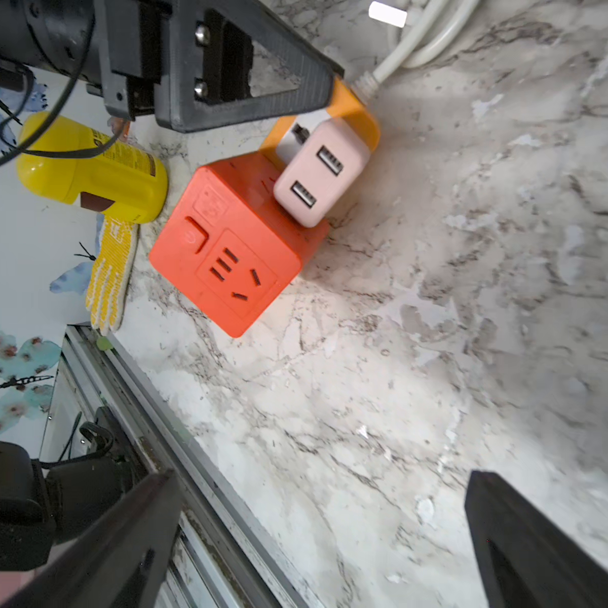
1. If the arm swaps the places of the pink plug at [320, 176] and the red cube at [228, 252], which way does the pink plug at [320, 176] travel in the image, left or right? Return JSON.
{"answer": "left"}
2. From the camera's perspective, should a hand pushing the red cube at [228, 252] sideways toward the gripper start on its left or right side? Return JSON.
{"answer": "left"}
